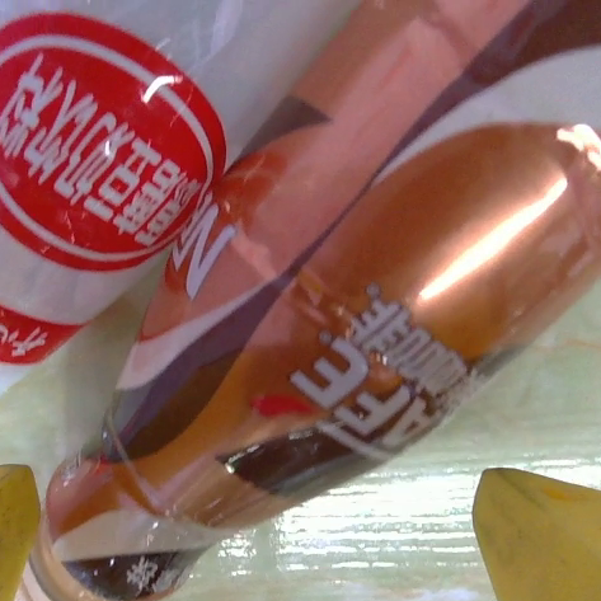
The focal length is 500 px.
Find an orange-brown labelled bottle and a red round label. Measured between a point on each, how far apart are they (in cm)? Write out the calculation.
Orange-brown labelled bottle: pixel (493, 219), depth ≈ 6.0 cm
Red round label: pixel (92, 142), depth ≈ 7.3 cm
Difference across the image ≈ 5.4 cm
Depth difference = 7.3 − 6.0 = 1.3 cm
Straight-line distance = √(difference across the image² + depth difference²) = √(5.4² + 1.3²) = 5.6 cm
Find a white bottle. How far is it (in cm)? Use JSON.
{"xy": [66, 130], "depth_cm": 7.2}
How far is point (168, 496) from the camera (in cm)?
8.6
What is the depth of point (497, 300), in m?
0.064
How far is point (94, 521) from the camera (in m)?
0.094
